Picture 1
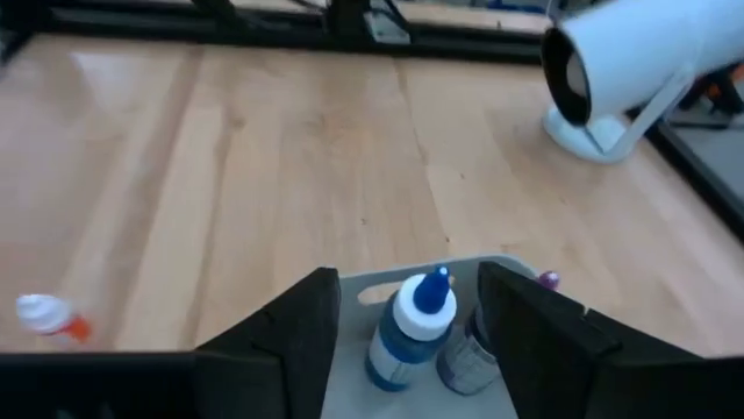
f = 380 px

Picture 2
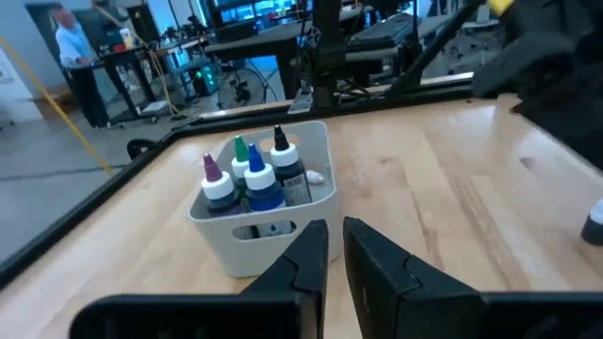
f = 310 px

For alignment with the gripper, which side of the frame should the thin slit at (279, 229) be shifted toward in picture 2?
Right
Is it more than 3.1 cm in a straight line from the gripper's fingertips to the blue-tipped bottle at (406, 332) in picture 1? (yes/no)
Yes
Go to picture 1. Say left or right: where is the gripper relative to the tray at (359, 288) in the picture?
Right
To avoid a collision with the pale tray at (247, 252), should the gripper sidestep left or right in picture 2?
Right
